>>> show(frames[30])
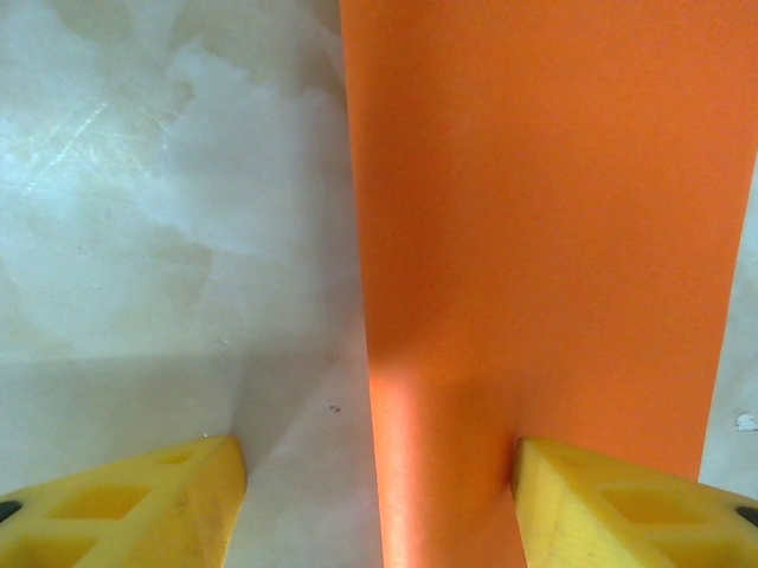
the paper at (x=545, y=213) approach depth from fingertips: 1.7 cm.
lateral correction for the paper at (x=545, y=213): Right 3.2 cm.
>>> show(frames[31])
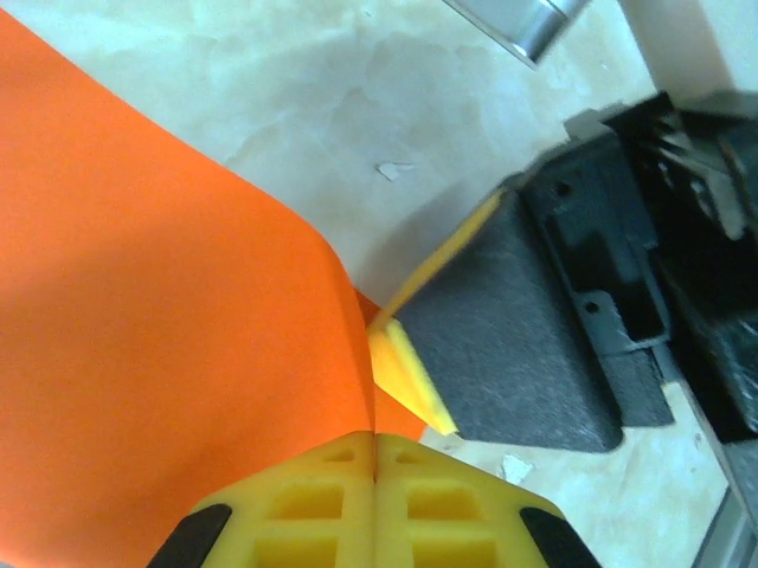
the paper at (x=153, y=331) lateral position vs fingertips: Left 5.6 cm.
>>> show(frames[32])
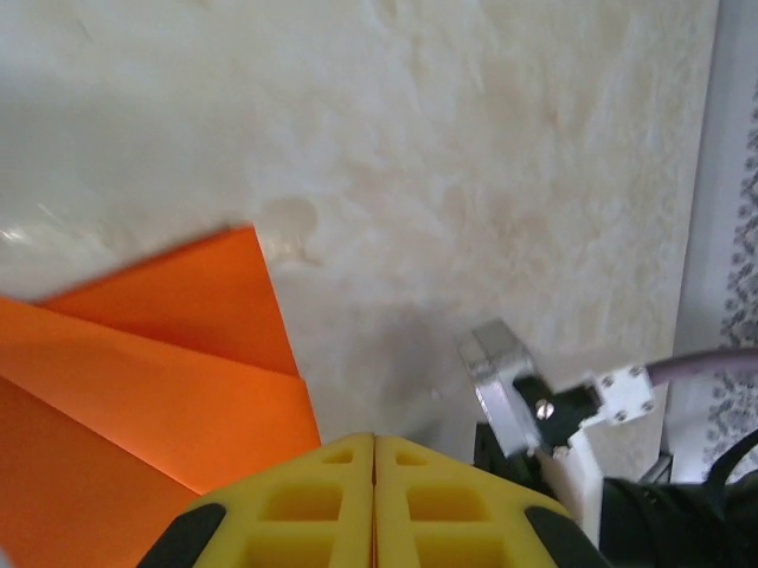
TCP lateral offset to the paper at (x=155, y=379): Left 6.7 cm.
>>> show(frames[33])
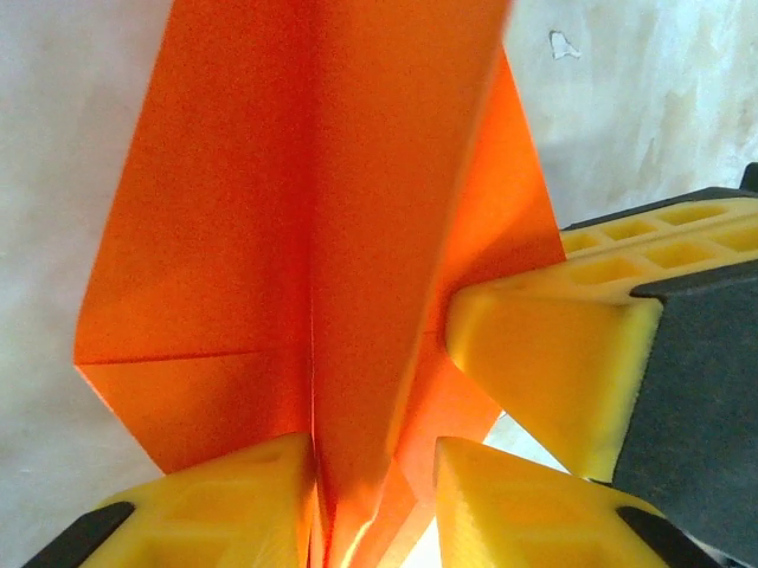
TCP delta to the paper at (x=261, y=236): Left 2.2 cm / up 4.2 cm / forward 1.4 cm.
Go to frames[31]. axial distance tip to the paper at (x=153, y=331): 3.0 cm.
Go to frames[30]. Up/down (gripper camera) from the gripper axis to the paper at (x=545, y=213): Up.
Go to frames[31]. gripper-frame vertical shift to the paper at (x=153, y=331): Up 1.1 cm.
